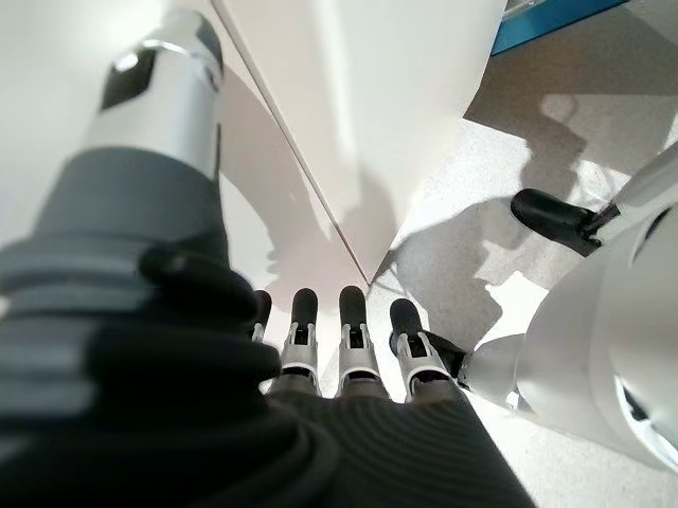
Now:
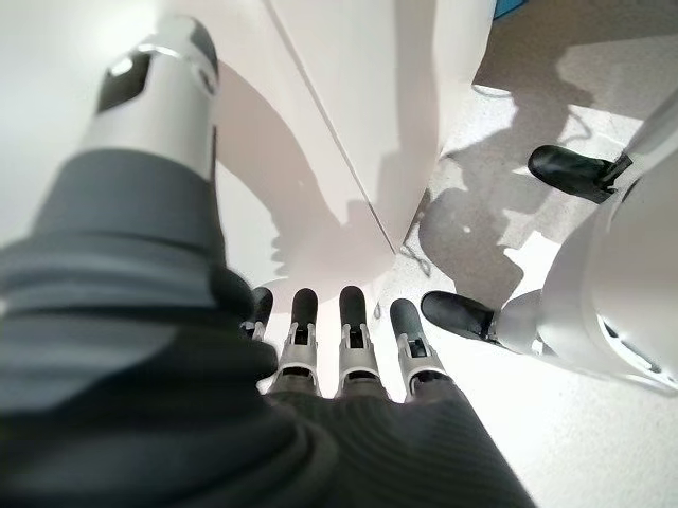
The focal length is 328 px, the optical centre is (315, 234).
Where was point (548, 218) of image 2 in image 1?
[526, 261]
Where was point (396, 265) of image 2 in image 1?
[371, 294]
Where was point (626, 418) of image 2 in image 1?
[591, 483]
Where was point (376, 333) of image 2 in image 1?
hidden
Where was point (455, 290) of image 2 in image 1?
[426, 326]
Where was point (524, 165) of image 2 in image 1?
[507, 206]
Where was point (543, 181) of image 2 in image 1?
[524, 224]
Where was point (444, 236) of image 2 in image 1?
[421, 267]
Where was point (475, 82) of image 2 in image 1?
[465, 116]
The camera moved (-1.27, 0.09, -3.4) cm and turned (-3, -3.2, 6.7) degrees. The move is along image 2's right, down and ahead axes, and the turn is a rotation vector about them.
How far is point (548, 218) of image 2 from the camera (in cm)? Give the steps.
In image 1: (526, 261)
Lens distortion: too large to triangulate
Estimated depth ~ 53.3 cm
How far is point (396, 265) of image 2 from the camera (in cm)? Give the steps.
In image 1: (371, 294)
Lens distortion: small
Without the rotation = (371, 294) rotated by (3, 3.2, -6.7) degrees = (395, 269)
Parallax in y = 269 - 265 = 4 px, too small to triangulate
Estimated depth ~ 57.6 cm
